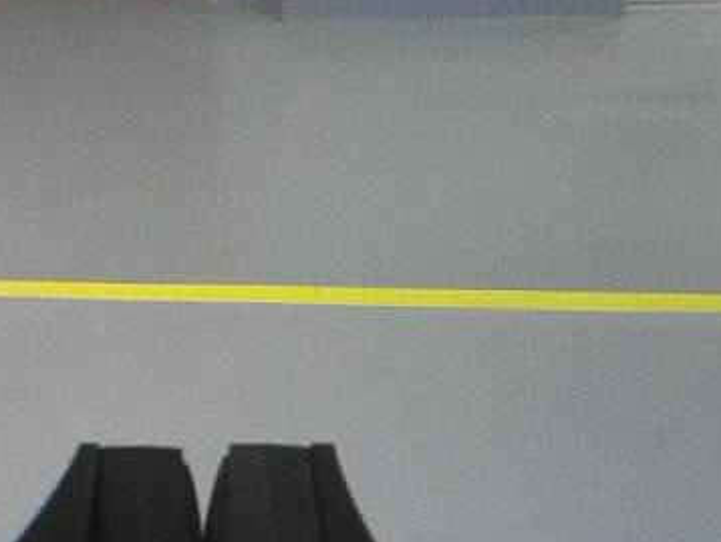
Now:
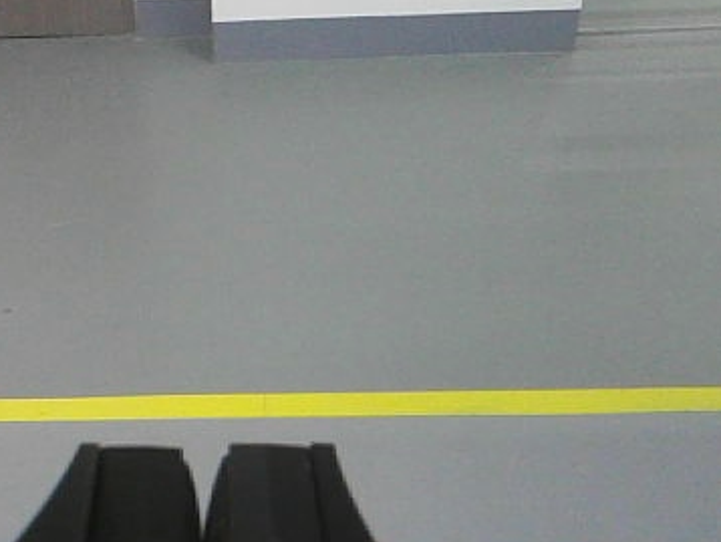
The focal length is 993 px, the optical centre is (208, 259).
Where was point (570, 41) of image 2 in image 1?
[621, 7]
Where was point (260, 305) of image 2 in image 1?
[316, 219]
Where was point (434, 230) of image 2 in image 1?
[476, 164]
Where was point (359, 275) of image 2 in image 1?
[406, 198]
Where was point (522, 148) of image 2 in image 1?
[565, 98]
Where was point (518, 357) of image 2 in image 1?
[543, 266]
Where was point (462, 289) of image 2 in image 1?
[498, 211]
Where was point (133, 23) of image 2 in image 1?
out of view
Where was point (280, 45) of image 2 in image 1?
[346, 6]
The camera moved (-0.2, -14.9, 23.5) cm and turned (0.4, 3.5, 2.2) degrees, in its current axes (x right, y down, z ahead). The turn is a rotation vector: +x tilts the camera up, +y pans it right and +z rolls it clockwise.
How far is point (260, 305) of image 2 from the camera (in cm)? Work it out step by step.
Same point in image 1: (316, 219)
Lens distortion: small
Corrected for the turn = (316, 219) rotated by (-0.4, -3.5, -2.2) degrees = (253, 223)
Shift in y = 223 - 305 = -82 px
Pixels from centre = 223 - 259 = -36 px
Depth = (focal length * move down - pixels from centre * move ahead) / shift = (993 * (-14.9) - (-36) * 23.5) / (-82) = (-14795.7 - (-846)) / (-82) = -13949.7 / (-82) = 170.1 cm
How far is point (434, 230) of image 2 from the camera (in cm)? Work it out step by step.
Same point in image 1: (476, 164)
Lens distortion: small
Corrected for the turn = (476, 164) rotated by (-0.4, -3.5, -2.2) degrees = (408, 163)
Shift in y = 163 - 230 = -67 px
Pixels from centre = 163 - 259 = -96 px
Depth = (focal length * move down - pixels from centre * move ahead) / shift = (993 * (-14.9) - (-96) * 23.5) / (-67) = (-14795.7 - (-2256)) / (-67) = -12539.7 / (-67) = 187.2 cm
